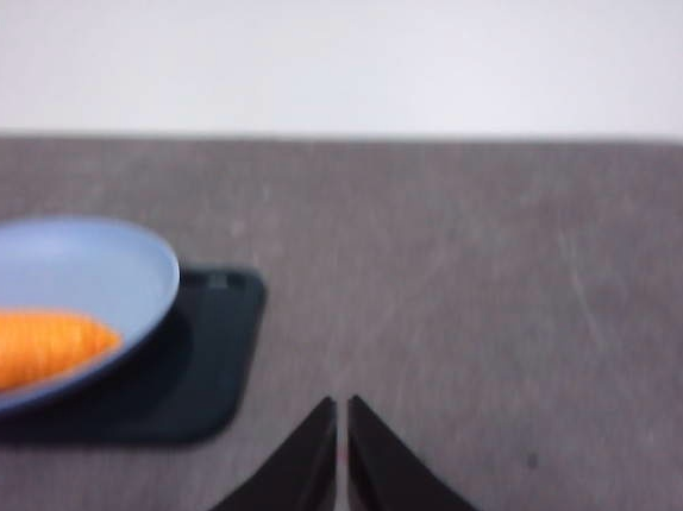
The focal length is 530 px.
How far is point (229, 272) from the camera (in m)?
0.39
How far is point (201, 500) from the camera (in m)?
0.24
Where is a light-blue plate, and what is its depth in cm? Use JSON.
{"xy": [104, 267], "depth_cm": 38.5}
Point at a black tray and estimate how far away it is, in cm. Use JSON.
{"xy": [175, 392], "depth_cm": 29.0}
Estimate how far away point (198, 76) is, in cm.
67.7
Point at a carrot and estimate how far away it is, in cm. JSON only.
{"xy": [2, 349], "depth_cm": 26.4}
